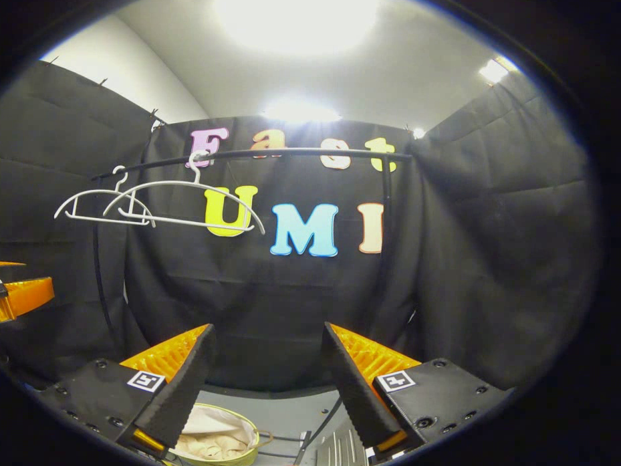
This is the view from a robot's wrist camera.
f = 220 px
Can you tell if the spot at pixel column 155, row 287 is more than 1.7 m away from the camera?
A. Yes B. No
B
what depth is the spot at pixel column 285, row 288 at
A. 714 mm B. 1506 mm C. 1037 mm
C
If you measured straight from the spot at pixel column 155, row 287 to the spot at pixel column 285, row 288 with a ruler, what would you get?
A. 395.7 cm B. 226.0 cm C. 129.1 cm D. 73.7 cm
D
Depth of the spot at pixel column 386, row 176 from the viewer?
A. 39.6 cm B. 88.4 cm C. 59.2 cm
A
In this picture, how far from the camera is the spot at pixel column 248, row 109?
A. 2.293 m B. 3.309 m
A
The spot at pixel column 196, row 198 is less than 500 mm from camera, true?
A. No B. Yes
A
